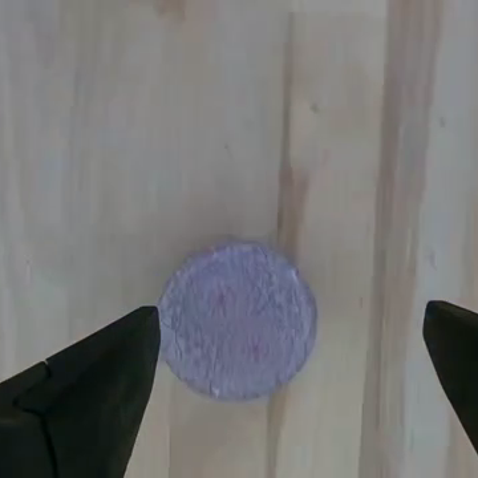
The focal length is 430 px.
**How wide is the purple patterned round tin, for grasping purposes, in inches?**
about 2.3in

